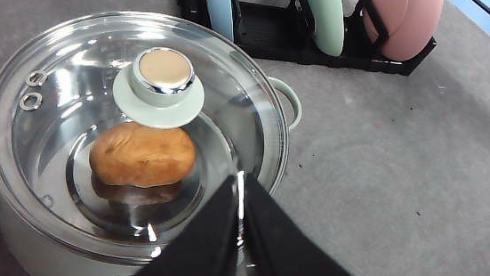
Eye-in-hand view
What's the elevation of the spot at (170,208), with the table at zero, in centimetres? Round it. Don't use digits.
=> three centimetres
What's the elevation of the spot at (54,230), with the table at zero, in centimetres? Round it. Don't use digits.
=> thirteen centimetres
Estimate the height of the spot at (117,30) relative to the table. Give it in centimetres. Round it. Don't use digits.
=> thirteen centimetres
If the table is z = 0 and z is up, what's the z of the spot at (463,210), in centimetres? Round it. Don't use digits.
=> zero centimetres
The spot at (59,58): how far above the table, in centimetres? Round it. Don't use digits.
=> thirteen centimetres
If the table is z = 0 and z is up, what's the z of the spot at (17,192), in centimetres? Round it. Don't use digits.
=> thirteen centimetres
